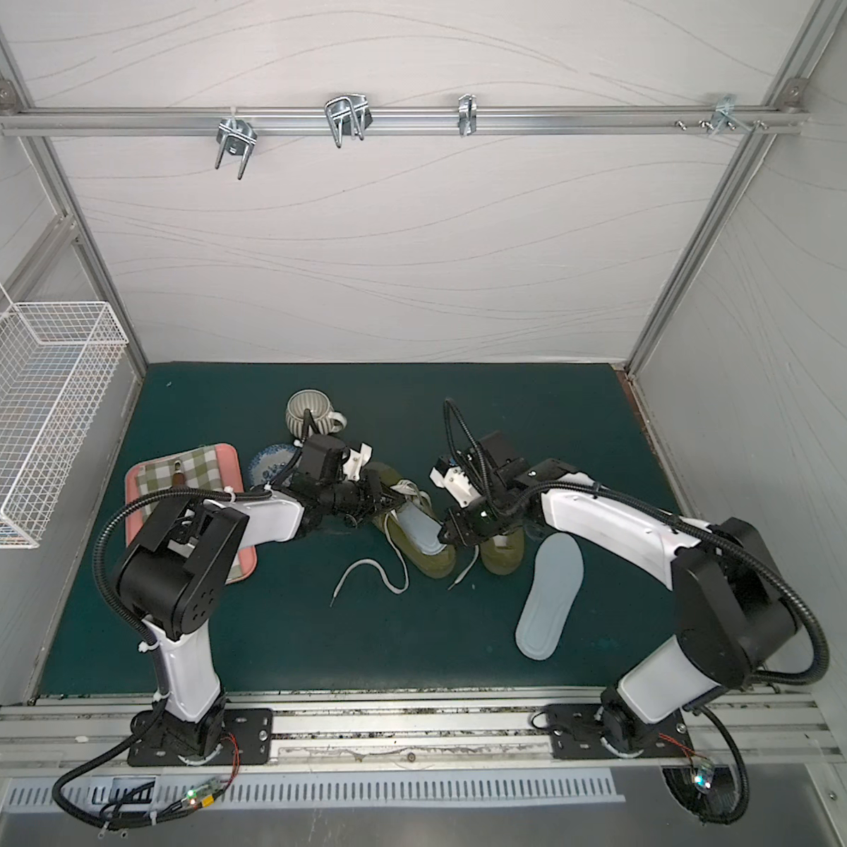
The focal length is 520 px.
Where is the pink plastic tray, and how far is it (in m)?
(229, 458), 1.063 m
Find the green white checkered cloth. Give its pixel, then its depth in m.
(202, 469), 1.037 m
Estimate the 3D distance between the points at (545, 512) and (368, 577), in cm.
38.4
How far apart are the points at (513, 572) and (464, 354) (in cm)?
52.9
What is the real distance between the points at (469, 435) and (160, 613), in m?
0.45
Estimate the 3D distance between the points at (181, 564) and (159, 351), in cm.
83.9
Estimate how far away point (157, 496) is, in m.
0.50
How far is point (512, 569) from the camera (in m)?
0.89
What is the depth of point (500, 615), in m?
0.87
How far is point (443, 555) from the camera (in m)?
0.87
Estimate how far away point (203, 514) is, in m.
0.56
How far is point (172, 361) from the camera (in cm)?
124.5
